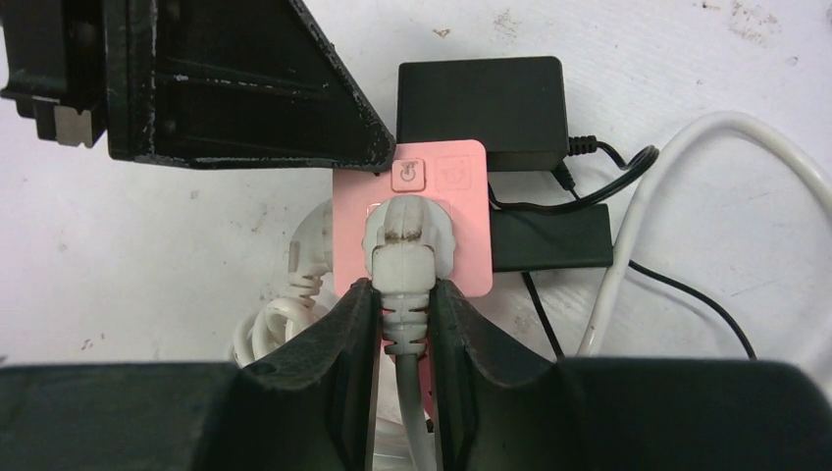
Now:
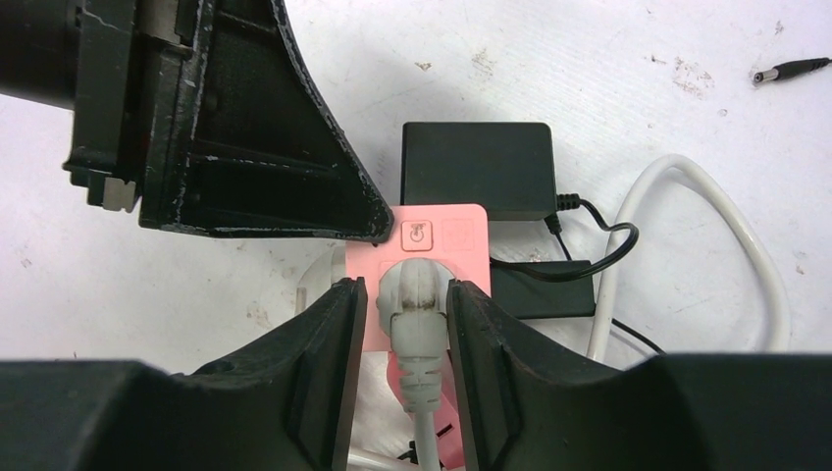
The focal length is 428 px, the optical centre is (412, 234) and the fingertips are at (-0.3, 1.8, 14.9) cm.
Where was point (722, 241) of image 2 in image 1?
[793, 212]
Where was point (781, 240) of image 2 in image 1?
out of view
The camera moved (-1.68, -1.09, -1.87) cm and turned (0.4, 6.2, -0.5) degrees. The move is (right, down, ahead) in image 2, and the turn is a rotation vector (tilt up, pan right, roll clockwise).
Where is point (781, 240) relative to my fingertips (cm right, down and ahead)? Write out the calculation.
Match in image 1: out of view, so can't triangulate
Depth: about 21.7 cm
Right of the camera: about 19.0 cm
Down from the camera: about 0.3 cm
From the fingertips = (right, down, depth) - fingertips = (19.0, 0.3, 21.7) - (-0.3, 1.8, 14.9) = (19.3, -1.5, 6.8) cm
Between the fingers? no
